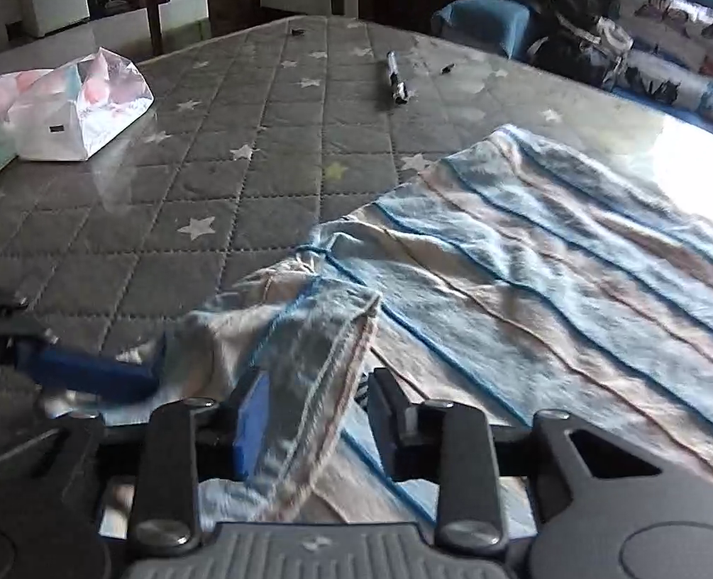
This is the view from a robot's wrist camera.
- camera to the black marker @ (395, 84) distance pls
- 47.4 cm
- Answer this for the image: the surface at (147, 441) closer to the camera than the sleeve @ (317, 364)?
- Yes
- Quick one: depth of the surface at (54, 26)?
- 347.5 cm
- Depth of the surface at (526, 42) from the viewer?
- 136.4 cm
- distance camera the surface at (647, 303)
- 26.8 cm
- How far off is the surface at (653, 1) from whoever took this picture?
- 138.5 cm
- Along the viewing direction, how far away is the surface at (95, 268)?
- 28.6 cm
